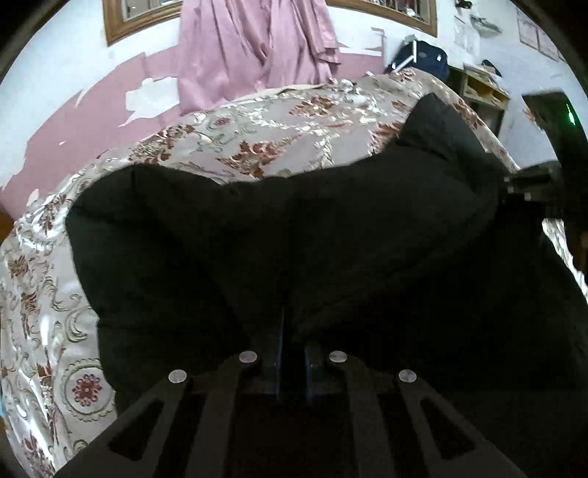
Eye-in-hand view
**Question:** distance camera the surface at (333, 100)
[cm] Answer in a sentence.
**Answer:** Looking through the camera, the surface at (333, 100) is about 60 centimetres away.

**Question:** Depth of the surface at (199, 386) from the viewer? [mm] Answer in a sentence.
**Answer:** The surface at (199, 386) is at a depth of 64 millimetres.

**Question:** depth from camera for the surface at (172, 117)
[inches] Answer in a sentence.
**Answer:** Measured from the camera, the surface at (172, 117) is 27 inches away.

